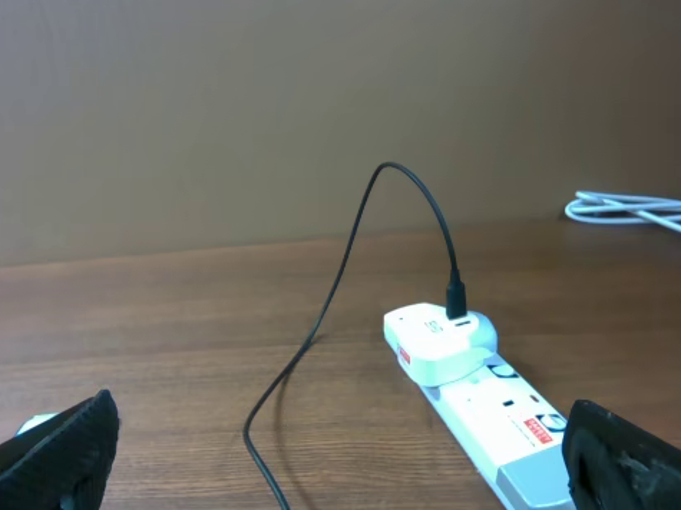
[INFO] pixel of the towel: no towel in view
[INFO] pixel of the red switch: x=542, y=423
